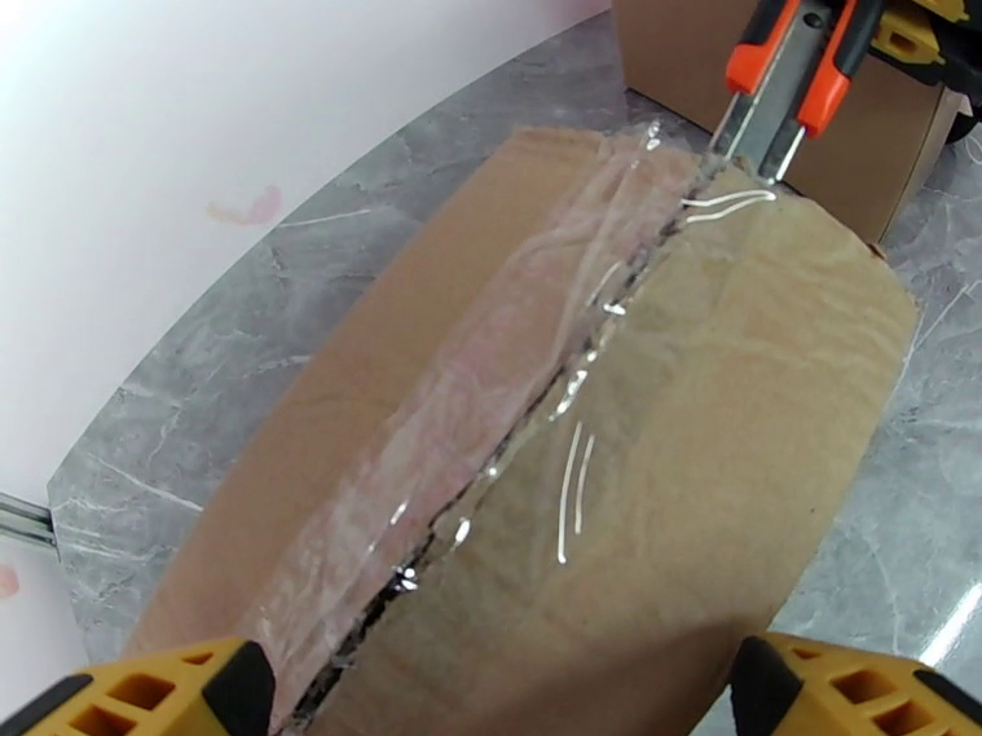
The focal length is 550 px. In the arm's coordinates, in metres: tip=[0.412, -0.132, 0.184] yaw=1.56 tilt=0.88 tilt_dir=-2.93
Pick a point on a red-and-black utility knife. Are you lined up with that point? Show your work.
Red-and-black utility knife: at (800, 53)
Going straight down, the gripper lands at: (527, 667)
Gap right in the picture ≈ 0.084 m
Gap up in the picture ≈ 0.136 m
Picture right, in the arm's axes = (cos(yaw), sin(yaw)) = (cos(1.56), sin(1.56)) = (0.011, 1.000)
Picture up, in the arm's axes = (-sin(yaw), cos(yaw)) = (-1.000, 0.011)
Move = gap right × picture right + gap up × picture up = 0.084 × (0.011, 1.000) + 0.136 × (-1.000, 0.011) = (-0.135, 0.085) m
New position = tip + move = (0.412, -0.132) + (-0.135, 0.085) = (0.277, -0.047) m
Distance to move = √((-0.135)² + 0.085²) = 0.160 m
Lined up (within 0.02 m)? 0.160 ≥ 0.02, so no
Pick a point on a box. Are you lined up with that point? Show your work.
Box: at (875, 157)
Going straight down, the gripper lands at: (527, 667)
Gap right in the picture ≈ 0.187 m
Gap up in the picture ≈ 0.225 m
Picture right, in the arm's axes = (cos(yaw), sin(yaw)) = (cos(1.56), sin(1.56)) = (0.011, 1.000)
Picture up, in the arm's axes = (-sin(yaw), cos(yaw)) = (-1.000, 0.011)
Move = gap right × picture right + gap up × picture up = 0.187 × (0.011, 1.000) + 0.225 × (-1.000, 0.011) = (-0.223, 0.189) m
New position = tip + move = (0.412, -0.132) + (-0.223, 0.189) = (0.189, 0.057) m
Distance to move = √((-0.223)² + 0.189²) = 0.292 m
Lined up (within 0.02 m)? 0.292 ≥ 0.02, so no
